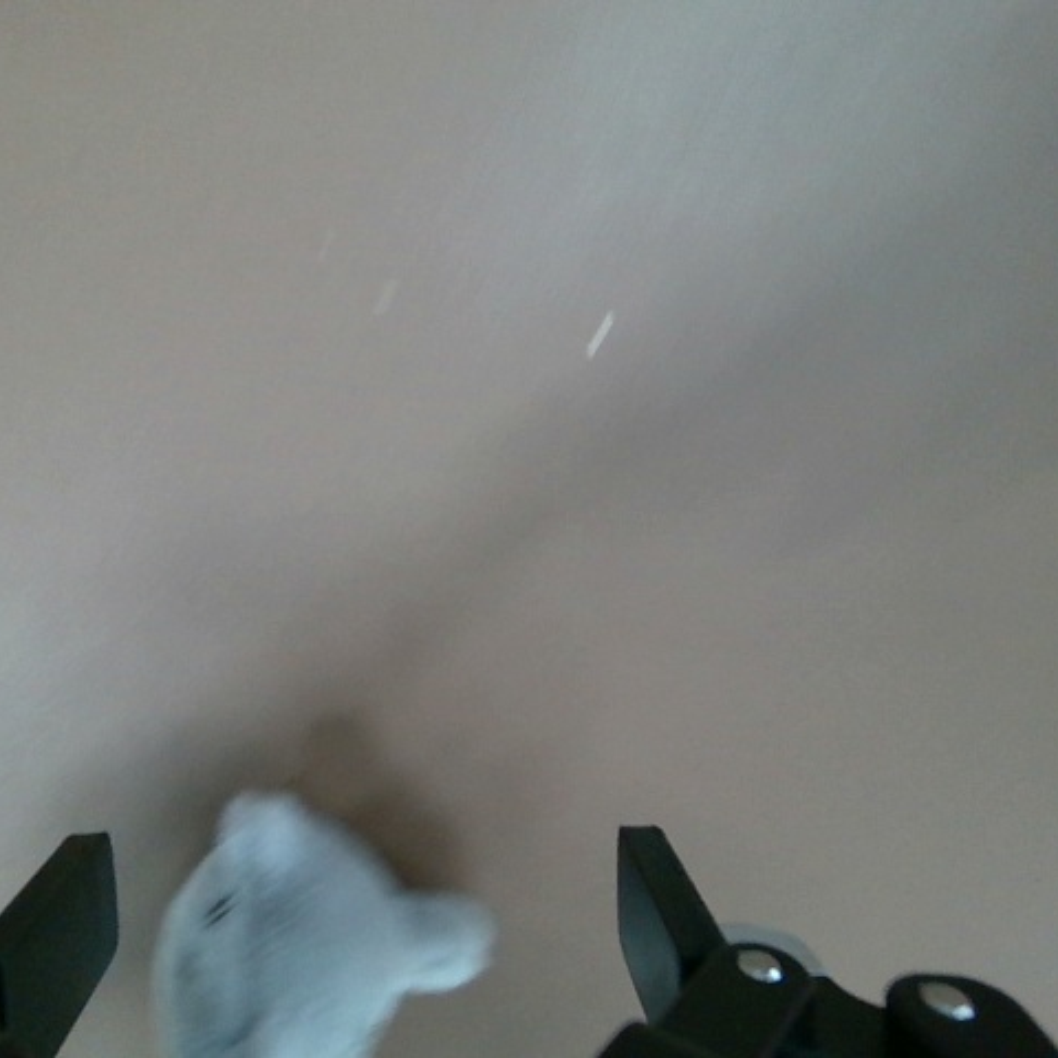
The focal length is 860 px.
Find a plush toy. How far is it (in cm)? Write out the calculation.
Pixel: (294, 942)
Edge pixels: (178, 896), (389, 1018)
Span in pixels = √((389 - 178)² + (1018 - 896)²) = 244 px
True span ≈ 7.5 cm
Distance from the camera = focal length × true span / span in pixels = 860 × 7.5 / 244 = 26.4 cm
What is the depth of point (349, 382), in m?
0.276
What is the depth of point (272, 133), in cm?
26.4
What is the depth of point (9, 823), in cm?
30.4
